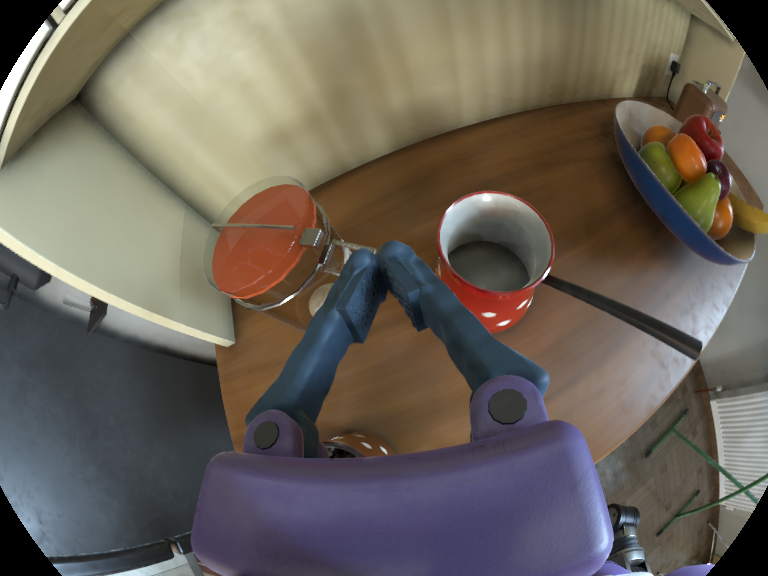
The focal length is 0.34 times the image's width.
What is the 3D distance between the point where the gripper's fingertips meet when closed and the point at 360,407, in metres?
0.163

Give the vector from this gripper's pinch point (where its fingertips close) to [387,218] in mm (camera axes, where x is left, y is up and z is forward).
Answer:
(-5, 74, 175)

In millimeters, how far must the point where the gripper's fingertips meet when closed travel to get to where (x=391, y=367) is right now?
139

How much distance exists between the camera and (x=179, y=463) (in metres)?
0.442

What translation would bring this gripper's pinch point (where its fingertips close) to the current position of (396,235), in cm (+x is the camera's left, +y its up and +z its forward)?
(-1.5, 5.0, 16.3)

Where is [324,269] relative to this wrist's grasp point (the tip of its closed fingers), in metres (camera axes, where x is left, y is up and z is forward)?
(0.038, 0.001, 0.030)

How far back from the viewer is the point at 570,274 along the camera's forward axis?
0.756ft

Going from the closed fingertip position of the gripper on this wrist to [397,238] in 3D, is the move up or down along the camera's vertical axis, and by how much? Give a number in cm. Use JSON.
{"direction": "up", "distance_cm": 4.6}

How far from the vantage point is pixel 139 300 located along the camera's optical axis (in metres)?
0.168

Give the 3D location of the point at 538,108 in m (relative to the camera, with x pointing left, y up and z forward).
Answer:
(-0.284, 0.329, 0.338)

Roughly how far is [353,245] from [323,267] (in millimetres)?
25

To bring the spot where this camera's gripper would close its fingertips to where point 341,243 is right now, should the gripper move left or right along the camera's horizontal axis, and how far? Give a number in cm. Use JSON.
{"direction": "left", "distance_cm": 2.8}

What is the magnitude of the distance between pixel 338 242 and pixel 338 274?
23mm

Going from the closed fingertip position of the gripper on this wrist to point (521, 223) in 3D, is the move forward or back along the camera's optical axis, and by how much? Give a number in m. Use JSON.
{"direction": "forward", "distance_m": 0.055}

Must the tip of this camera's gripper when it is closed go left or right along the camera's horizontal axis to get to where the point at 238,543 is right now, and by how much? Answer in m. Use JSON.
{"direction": "left", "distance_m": 0.027}

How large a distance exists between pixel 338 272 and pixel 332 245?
2.1cm

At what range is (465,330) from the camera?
0.247ft

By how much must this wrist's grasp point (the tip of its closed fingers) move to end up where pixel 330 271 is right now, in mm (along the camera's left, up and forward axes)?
(34, 0, 29)

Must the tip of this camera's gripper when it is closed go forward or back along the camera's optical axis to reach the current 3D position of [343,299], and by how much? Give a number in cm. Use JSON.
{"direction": "back", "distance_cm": 3.2}

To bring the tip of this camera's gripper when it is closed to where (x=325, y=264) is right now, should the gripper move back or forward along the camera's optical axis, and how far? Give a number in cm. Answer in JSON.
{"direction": "forward", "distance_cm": 3.1}
